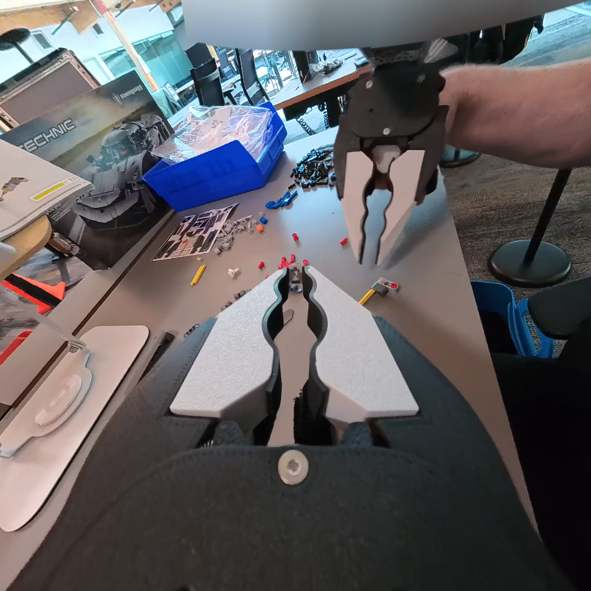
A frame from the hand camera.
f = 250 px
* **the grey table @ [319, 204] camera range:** 399mm.
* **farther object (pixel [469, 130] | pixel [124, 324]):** Pixel [124, 324].
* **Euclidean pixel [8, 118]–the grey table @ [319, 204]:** 875mm.
